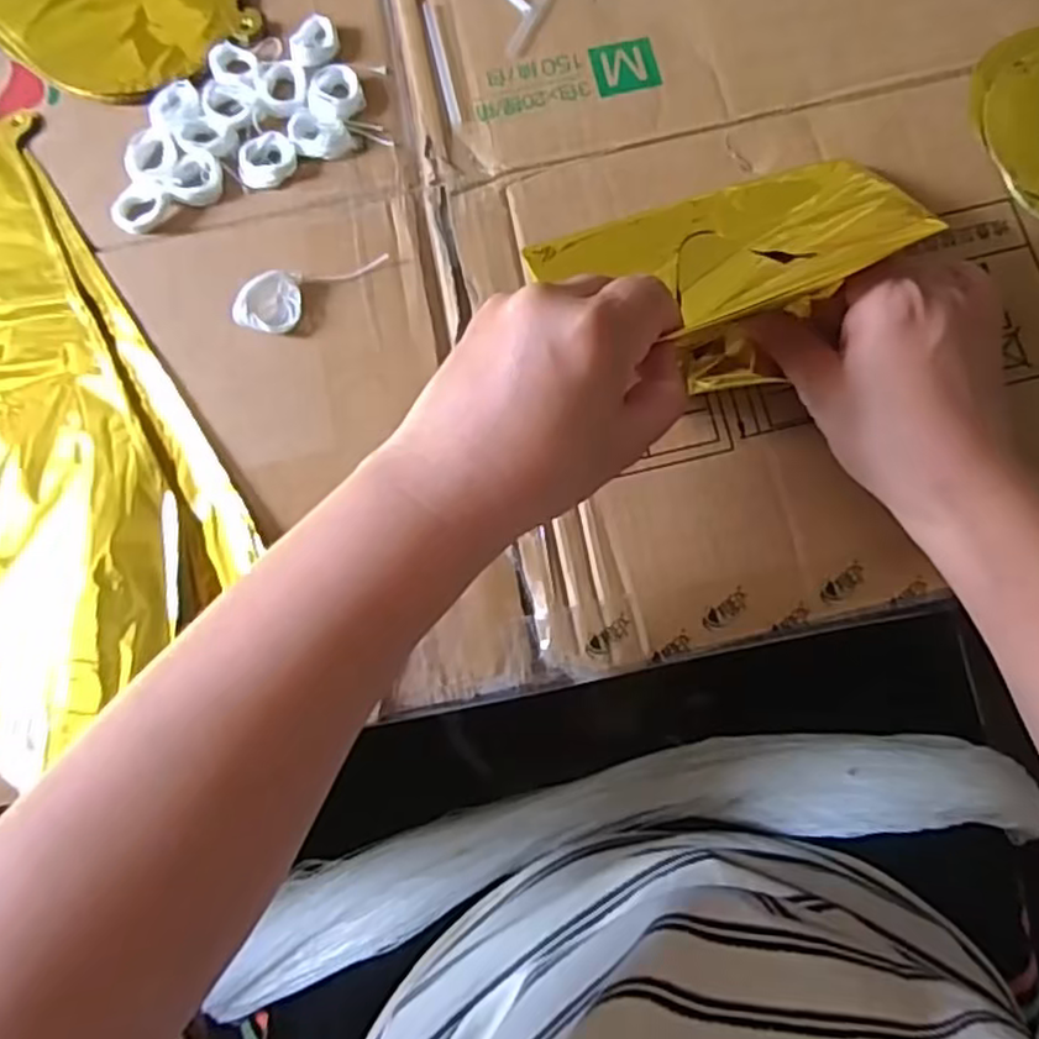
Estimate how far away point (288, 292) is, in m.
0.39
